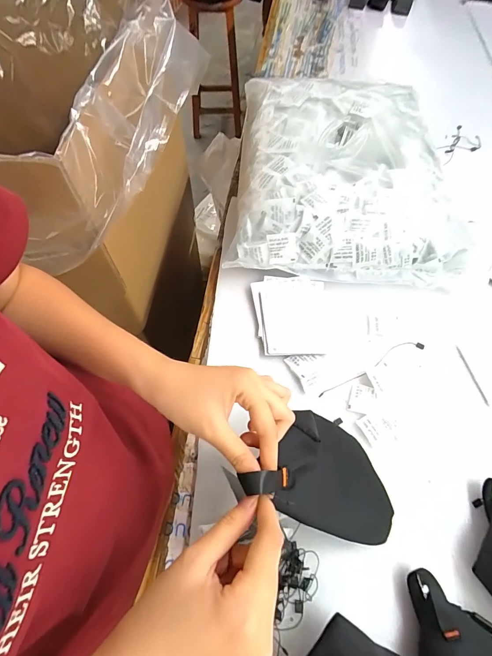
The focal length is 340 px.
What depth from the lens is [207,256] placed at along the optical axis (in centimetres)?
131.2

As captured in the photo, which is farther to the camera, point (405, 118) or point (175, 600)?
point (405, 118)

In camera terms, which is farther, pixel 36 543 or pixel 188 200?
pixel 188 200

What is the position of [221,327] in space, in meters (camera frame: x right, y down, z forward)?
(-0.035, -0.001, 0.486)

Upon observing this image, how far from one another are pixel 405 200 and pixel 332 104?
253 mm

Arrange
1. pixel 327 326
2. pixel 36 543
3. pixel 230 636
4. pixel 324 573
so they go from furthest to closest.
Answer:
pixel 327 326 → pixel 324 573 → pixel 36 543 → pixel 230 636

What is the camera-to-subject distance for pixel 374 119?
57.4cm

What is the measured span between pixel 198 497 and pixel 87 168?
40.6 cm

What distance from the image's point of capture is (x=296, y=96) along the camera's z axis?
595 millimetres

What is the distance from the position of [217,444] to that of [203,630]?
0.102 metres

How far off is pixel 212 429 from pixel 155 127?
360 millimetres

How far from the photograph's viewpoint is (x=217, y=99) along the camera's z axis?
2.260 meters

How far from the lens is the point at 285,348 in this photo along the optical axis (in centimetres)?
45.4

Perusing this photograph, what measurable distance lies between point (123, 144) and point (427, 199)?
1.409 feet

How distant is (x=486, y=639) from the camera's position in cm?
30.6

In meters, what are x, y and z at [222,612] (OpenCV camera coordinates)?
(-0.012, 0.150, 0.178)

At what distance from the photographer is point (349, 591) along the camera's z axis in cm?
34.0

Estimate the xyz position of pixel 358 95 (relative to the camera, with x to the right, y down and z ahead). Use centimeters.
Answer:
(20.5, -42.4, 60.4)

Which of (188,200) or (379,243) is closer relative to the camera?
(379,243)

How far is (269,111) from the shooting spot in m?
0.607

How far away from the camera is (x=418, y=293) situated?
50.2 cm

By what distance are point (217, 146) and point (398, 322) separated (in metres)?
0.984

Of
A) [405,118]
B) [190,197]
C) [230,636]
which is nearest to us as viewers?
[230,636]
